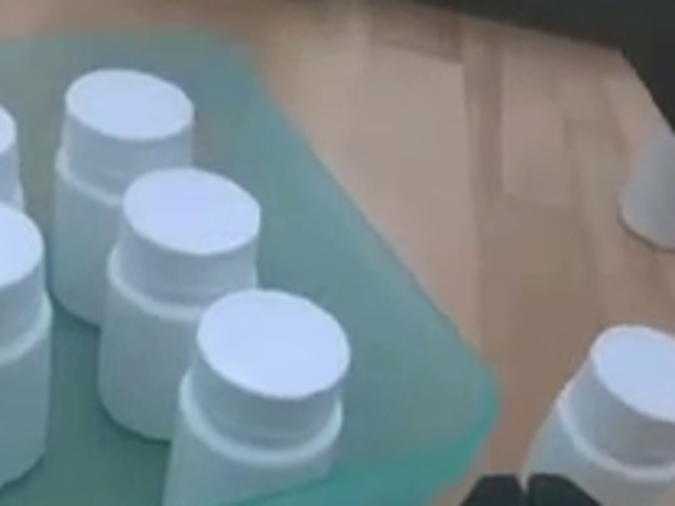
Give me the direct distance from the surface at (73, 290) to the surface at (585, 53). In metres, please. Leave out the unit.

0.349

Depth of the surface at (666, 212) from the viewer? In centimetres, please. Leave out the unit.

44.1

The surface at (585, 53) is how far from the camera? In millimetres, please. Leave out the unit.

582

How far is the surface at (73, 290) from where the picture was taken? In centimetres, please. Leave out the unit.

33.6

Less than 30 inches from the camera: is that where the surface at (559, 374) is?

Yep.

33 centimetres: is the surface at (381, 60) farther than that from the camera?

Yep.

